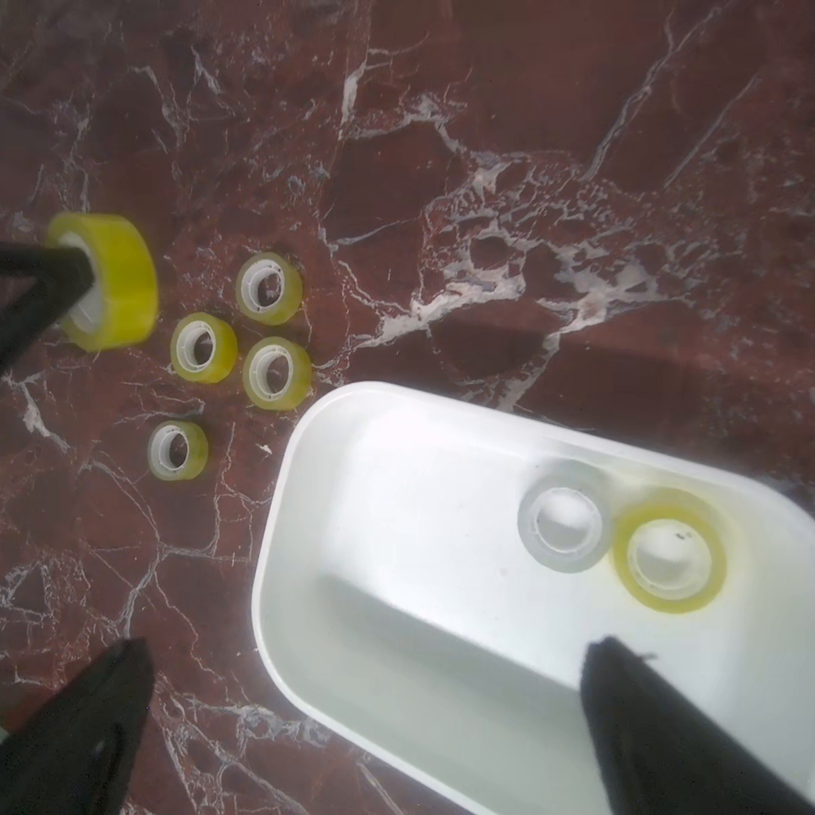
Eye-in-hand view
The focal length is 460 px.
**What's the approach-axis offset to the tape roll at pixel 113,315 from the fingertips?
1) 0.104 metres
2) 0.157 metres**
1) 0.104 metres

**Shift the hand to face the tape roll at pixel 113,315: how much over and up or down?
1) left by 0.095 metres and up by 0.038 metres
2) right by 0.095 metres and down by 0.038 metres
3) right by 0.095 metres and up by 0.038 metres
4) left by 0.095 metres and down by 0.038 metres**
1) left by 0.095 metres and up by 0.038 metres

